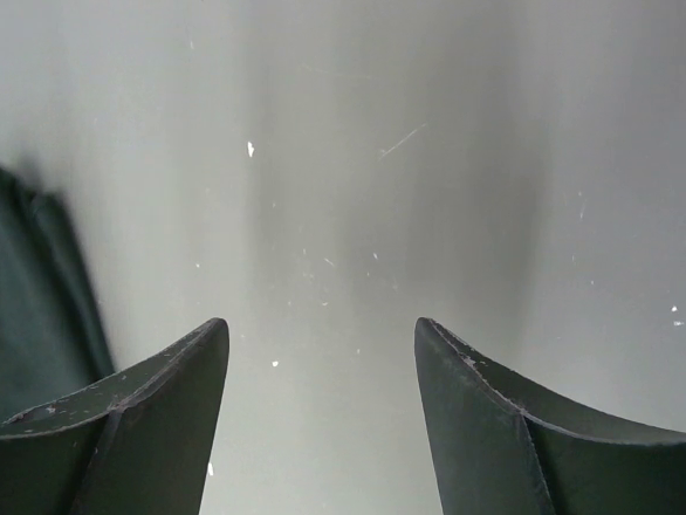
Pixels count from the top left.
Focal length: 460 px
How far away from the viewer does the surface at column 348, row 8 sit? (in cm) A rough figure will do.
Somewhere near 18cm.

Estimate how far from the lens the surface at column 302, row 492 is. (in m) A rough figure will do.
0.24m from the camera.

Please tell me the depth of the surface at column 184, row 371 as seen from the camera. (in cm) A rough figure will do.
10cm, roughly.

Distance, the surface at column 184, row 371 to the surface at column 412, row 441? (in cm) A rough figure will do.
I get 14cm.

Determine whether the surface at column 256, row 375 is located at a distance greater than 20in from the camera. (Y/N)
N

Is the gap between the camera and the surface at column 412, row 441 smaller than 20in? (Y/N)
Y

